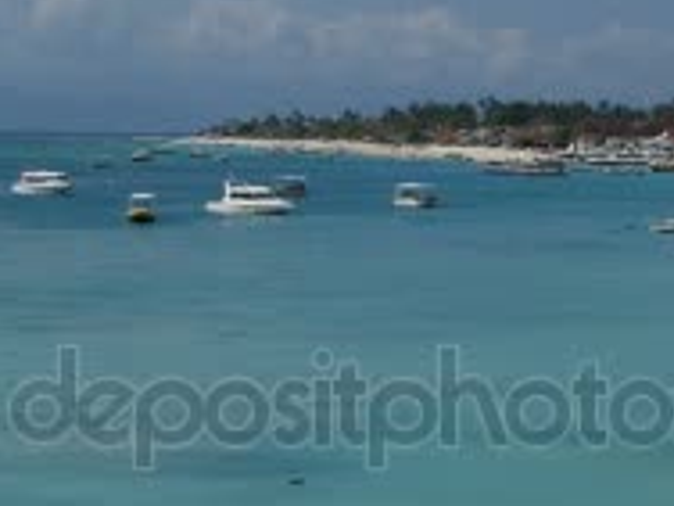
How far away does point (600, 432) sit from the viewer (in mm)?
37103

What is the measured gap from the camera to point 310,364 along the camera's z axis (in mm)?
47420

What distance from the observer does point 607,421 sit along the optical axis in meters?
38.5

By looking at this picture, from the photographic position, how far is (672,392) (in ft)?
140

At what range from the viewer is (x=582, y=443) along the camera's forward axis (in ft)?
117
